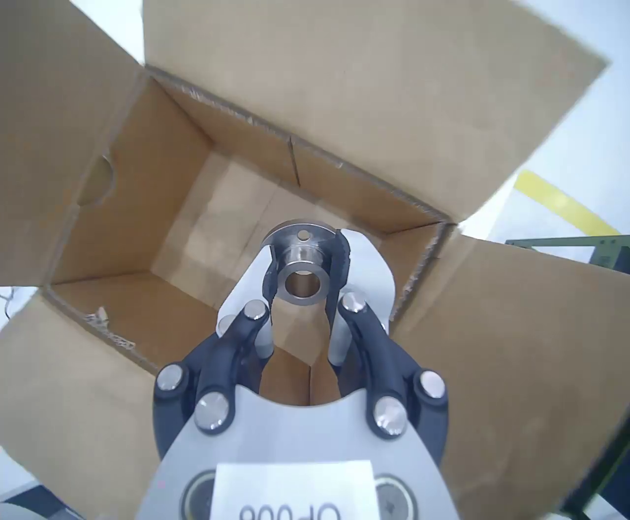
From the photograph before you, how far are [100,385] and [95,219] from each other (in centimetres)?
16.0

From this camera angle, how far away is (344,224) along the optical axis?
34.1cm

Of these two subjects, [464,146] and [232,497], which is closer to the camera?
[232,497]

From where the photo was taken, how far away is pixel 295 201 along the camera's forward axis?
0.347 meters

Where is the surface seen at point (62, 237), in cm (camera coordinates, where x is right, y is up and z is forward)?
(-22.8, 1.7, 21.3)

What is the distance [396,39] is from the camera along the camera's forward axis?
0.424 feet

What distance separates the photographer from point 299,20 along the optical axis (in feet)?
0.461

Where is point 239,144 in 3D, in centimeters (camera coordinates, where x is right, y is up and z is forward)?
(-8.1, 13.6, 28.9)

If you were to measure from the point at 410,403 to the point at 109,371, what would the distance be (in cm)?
23.9

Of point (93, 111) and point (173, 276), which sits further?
point (173, 276)

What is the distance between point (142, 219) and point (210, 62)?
0.209 metres

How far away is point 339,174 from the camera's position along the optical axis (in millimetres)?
205

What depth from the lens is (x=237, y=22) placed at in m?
0.153

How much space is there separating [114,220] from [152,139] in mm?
101

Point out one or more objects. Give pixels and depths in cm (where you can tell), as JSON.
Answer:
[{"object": "box floor", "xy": [221, 231], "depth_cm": 35.1}, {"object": "small metal flanged bushing", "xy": [300, 275]}]

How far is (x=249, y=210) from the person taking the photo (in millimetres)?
353

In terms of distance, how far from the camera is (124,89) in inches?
7.99

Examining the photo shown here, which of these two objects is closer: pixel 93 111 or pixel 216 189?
pixel 93 111
